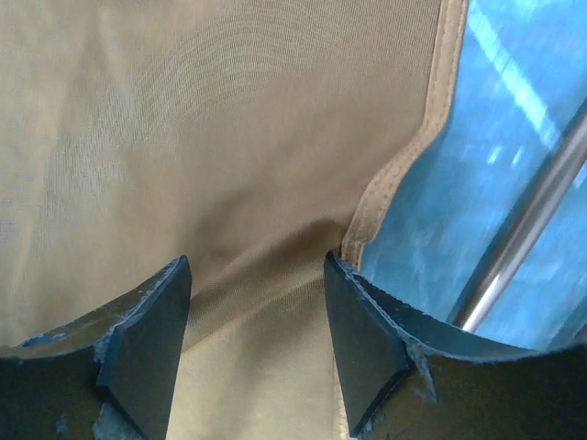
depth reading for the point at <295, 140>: 14.6 centimeters.
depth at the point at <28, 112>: 16.8 centimeters.
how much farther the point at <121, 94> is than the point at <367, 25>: 2.3 centimeters.
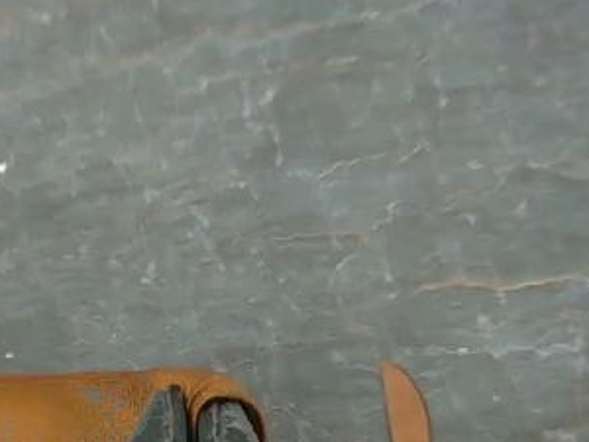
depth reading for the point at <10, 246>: 36.6 centimeters.
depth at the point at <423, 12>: 42.5 centimeters.
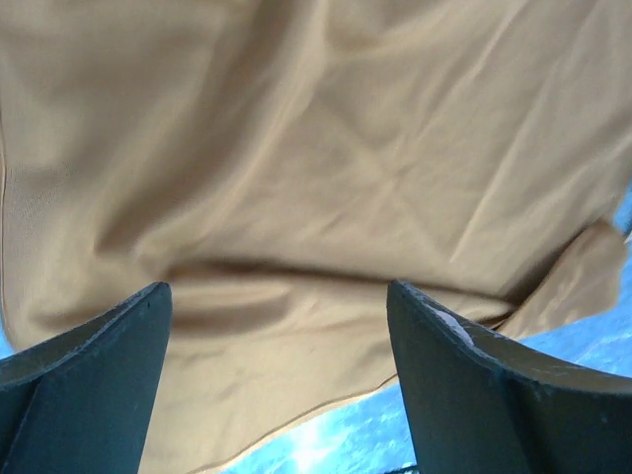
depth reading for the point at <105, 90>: 18.0 centimeters.
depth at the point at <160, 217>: 21.3 centimeters.
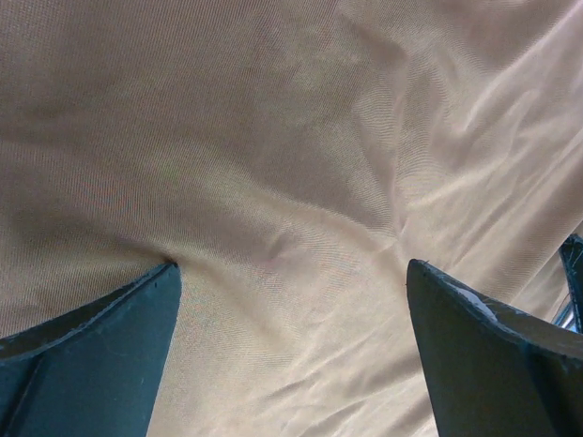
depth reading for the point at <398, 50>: 15.2 centimeters.
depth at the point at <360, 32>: 14.2 centimeters.
